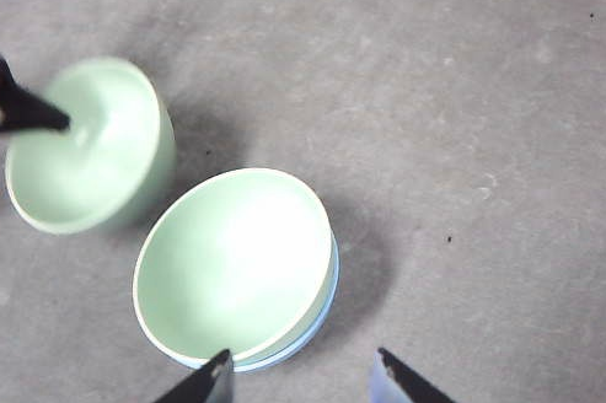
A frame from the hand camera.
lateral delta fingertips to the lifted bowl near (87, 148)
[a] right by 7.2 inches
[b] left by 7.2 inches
b
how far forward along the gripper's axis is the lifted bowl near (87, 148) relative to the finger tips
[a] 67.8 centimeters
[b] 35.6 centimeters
b
